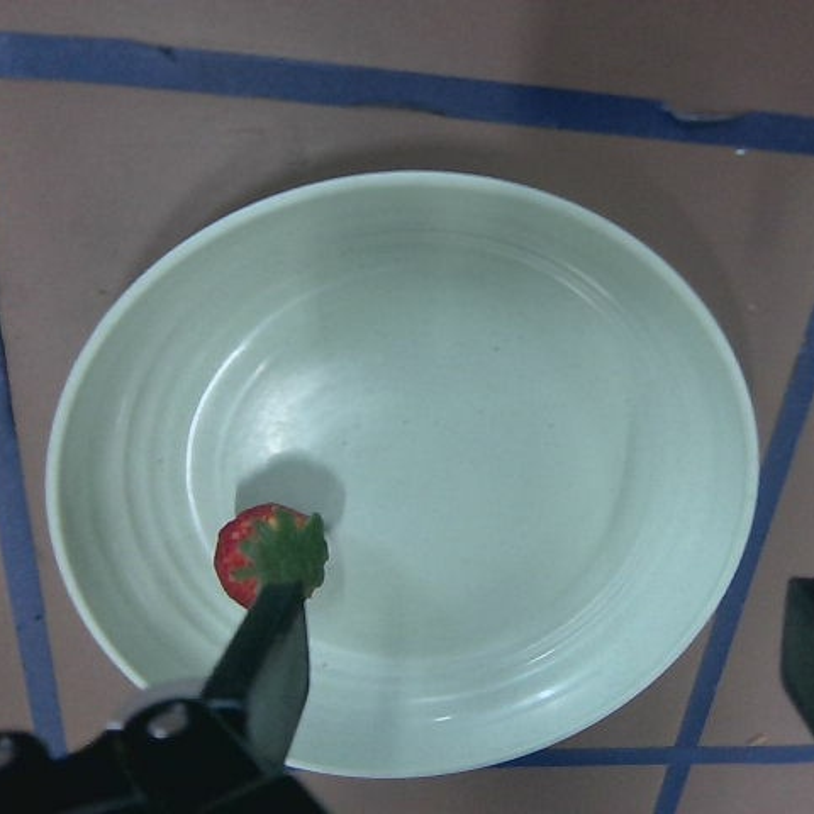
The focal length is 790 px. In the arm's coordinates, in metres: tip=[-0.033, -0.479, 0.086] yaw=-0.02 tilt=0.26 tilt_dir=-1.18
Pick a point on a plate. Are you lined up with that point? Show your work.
Plate: pixel (445, 363)
Where the gripper would land: (500, 416)
Offset right in the picture ≈ -0.015 m
Offset up in the picture ≈ 0.019 m
Picture right, in the arm's axes = (cos(yaw), sin(yaw)) = (cos(-0.02), sin(-0.02)) = (1.000, -0.020)
Picture up, in the arm's axes = (-sin(yaw), cos(yaw)) = (0.020, 1.000)
Move = offset right × picture right + offset up × picture up = -0.015 × (1.000, -0.020) + 0.019 × (0.020, 1.000) = (-0.015, 0.019) m
Target = tip + move = (-0.033, -0.479) + (-0.015, 0.019) = (-0.048, -0.460) m
Length of the move = √((-0.015)² + 0.019²) = 0.024 m
Lined up (within 0.02 m)? 0.024 ≥ 0.02, so no
